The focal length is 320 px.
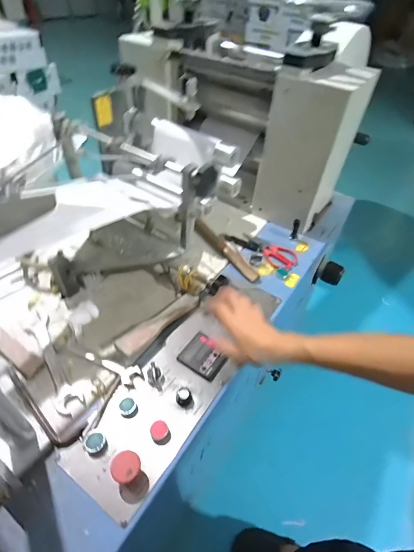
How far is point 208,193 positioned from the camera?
55.1 cm

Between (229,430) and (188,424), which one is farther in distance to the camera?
(229,430)

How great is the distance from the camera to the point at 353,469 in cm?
119.3

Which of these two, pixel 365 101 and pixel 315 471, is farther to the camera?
pixel 315 471

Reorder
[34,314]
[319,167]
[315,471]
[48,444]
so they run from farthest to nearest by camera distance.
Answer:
[315,471] > [319,167] > [34,314] > [48,444]

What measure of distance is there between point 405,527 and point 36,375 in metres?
1.277

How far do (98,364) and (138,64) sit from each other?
748mm

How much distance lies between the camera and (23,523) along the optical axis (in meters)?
0.402

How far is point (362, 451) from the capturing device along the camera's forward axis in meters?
1.191

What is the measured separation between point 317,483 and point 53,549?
3.767ft

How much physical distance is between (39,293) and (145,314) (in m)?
0.226

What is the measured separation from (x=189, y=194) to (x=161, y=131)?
306 mm

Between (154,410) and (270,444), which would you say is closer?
(154,410)

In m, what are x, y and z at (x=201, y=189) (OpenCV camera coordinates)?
(-0.008, -0.147, 0.538)

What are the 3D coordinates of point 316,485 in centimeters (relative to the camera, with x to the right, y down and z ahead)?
(42.5, 81.1, 123.2)

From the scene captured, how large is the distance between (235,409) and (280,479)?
31.2 centimetres

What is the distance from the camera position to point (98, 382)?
21.07 inches

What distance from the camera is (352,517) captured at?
114.6cm

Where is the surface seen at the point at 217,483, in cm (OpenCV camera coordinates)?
(4.2, 84.3, 129.0)

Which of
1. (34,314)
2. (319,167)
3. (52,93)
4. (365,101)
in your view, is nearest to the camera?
(34,314)

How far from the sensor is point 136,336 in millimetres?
564

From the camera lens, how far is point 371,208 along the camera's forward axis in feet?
7.375

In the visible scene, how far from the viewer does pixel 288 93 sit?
67.5 centimetres
